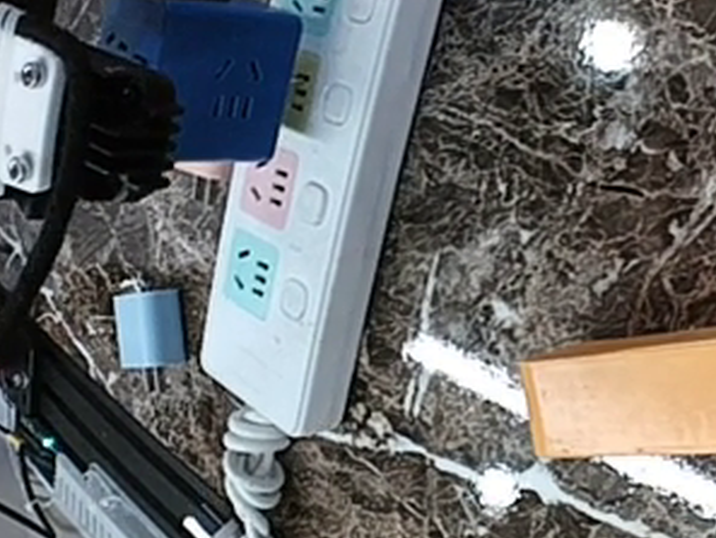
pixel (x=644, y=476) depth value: 27.2 cm.
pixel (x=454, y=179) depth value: 32.6 cm.
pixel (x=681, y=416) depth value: 21.2 cm.
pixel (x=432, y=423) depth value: 33.9 cm.
